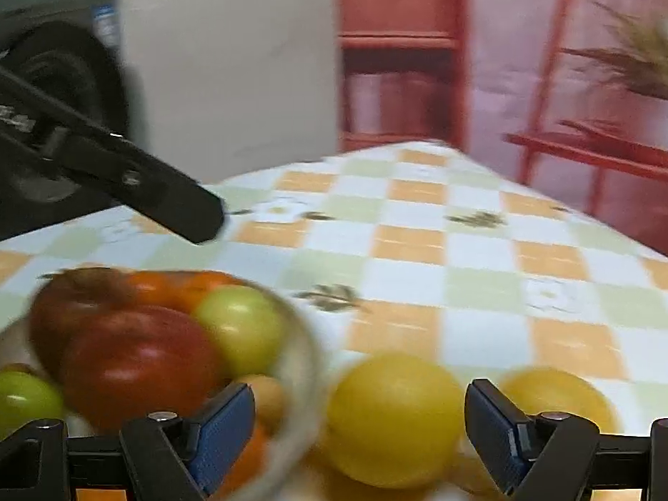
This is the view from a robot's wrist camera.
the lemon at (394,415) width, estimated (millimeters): 52
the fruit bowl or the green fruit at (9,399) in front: green fruit
